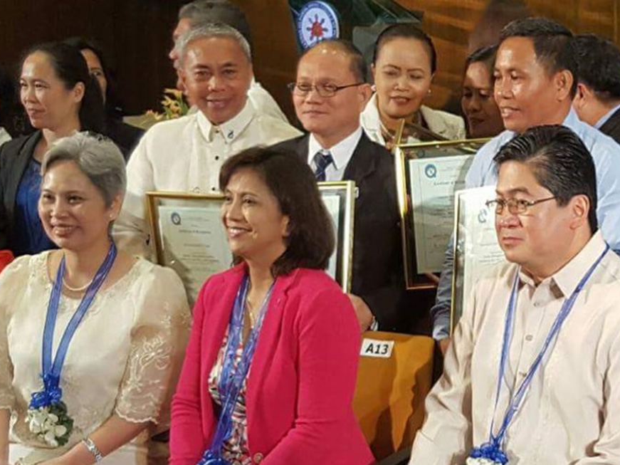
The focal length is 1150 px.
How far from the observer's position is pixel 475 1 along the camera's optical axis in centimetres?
427

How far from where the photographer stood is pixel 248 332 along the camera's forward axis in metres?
2.76

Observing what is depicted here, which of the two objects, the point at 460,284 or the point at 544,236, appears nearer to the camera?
the point at 544,236

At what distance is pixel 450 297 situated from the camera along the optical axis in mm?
3004

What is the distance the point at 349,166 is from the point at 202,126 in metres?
0.56

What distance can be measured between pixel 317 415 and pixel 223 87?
124 cm

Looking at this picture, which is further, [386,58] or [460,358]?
[386,58]

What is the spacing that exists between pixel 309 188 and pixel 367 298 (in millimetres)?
500

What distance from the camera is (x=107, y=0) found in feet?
18.4

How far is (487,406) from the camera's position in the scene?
2521mm

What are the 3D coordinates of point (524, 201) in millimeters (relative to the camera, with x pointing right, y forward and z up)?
(453, 2431, 64)

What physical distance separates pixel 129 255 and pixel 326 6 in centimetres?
183

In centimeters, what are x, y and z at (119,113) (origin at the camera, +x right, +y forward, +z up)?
(-77, 468, 48)

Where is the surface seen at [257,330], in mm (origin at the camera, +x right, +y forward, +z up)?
(-124, 2711, -229)

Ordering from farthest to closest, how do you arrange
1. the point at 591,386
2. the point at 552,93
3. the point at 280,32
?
the point at 280,32, the point at 552,93, the point at 591,386

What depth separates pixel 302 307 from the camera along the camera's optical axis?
2.64m

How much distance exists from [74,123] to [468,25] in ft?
4.89

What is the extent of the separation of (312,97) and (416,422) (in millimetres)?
931

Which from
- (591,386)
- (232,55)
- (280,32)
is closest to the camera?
(591,386)

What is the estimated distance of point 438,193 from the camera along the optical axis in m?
3.18

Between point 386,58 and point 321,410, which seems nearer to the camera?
point 321,410

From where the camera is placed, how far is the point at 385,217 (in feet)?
10.4

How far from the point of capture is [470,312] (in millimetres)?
2623
